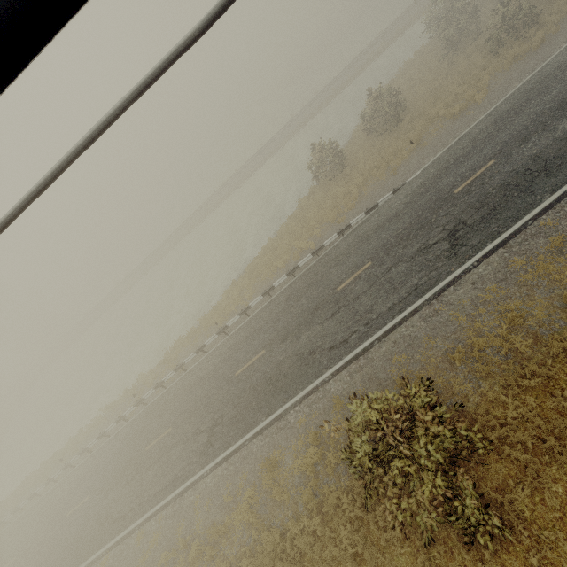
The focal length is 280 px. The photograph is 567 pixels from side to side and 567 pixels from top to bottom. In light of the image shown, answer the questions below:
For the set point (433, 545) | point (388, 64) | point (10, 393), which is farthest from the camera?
point (10, 393)

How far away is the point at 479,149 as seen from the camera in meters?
14.6

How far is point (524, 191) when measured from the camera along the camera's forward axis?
1159cm

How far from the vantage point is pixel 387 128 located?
2278 cm

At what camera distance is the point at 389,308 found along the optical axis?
12312mm

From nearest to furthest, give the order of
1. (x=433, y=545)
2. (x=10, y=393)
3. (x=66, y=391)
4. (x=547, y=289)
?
(x=433, y=545), (x=547, y=289), (x=66, y=391), (x=10, y=393)

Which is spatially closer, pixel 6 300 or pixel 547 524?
pixel 547 524

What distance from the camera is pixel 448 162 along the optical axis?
15539mm

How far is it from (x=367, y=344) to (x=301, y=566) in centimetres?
768

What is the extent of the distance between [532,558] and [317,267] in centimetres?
1357

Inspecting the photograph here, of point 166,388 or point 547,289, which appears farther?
point 166,388

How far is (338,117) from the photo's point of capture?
33156 millimetres

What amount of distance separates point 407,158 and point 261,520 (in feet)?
68.5

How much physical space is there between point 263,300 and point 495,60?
72.4 feet

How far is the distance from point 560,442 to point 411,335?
194 inches

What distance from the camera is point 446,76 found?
2227cm

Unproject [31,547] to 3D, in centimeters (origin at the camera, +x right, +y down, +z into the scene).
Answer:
(-1624, 1704, 1827)

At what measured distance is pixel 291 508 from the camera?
1013cm

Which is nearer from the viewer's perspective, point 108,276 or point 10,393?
point 10,393
